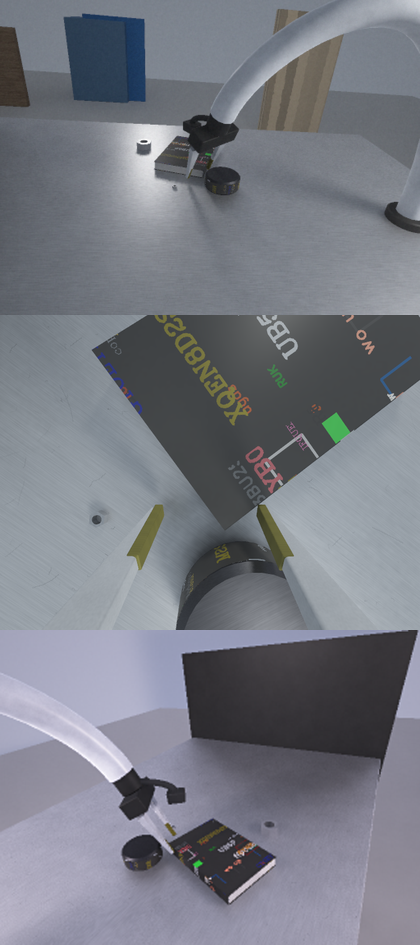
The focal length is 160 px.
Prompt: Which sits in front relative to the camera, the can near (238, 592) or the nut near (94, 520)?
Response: The can.

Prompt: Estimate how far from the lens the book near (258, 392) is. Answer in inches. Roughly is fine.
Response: Approximately 4 in.

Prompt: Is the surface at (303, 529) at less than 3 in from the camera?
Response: No.

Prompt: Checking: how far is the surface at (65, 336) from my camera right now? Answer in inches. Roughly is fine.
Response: Approximately 4 in.

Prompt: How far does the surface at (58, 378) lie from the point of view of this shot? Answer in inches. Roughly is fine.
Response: Approximately 4 in.

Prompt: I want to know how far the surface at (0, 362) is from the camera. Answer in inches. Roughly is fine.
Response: Approximately 4 in.

